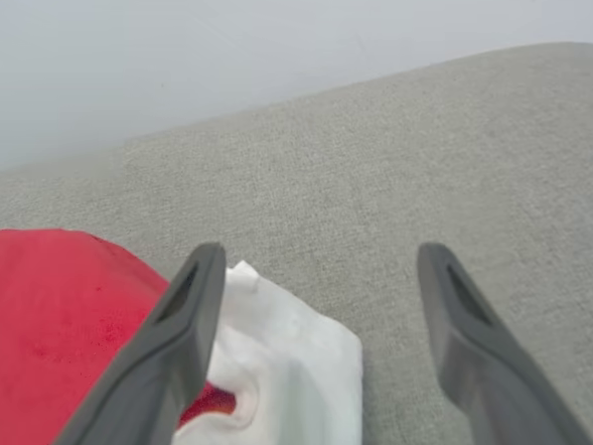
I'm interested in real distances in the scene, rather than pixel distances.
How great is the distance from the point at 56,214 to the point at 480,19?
50.5 centimetres

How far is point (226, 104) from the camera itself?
601mm

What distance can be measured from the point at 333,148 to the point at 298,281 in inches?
4.64

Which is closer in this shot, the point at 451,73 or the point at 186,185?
the point at 186,185

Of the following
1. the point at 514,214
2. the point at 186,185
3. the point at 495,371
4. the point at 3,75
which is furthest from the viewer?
the point at 3,75

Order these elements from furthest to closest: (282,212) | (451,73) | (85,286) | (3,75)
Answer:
1. (3,75)
2. (451,73)
3. (282,212)
4. (85,286)

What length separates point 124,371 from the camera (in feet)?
0.254

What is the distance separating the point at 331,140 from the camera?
329 mm

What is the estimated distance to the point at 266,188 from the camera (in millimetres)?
297

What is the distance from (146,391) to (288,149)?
0.878ft

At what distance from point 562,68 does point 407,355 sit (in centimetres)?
28.6

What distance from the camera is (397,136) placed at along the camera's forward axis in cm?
31.7

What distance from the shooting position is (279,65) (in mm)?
582

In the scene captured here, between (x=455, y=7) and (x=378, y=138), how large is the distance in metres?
0.334

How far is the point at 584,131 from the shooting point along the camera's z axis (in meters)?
0.288

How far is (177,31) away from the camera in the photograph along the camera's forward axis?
545 mm

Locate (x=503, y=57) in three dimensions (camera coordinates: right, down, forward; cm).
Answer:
(17.2, -13.7, 40.2)

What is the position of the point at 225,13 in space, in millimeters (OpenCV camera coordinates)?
(-78, -228, 539)

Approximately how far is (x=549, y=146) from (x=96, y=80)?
48.6cm

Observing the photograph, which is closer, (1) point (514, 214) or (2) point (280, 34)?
(1) point (514, 214)

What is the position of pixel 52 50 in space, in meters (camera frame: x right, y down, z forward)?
(-0.265, -0.188, 0.543)

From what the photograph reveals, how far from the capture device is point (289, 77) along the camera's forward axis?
59.0 centimetres

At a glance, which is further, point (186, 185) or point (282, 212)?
point (186, 185)
